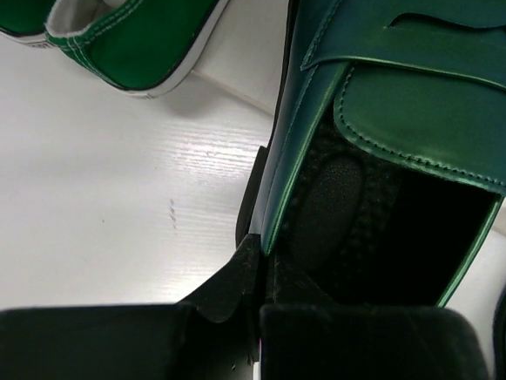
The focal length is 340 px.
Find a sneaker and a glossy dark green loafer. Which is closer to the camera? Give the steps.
Sneaker: at (140, 39), depth ≈ 19.0 cm
Glossy dark green loafer: at (419, 96), depth ≈ 10.4 cm
Depths: 10.4 < 19.0
Closer: glossy dark green loafer
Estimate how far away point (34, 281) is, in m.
0.307
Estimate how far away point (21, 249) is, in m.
0.305
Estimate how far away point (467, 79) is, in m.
0.103
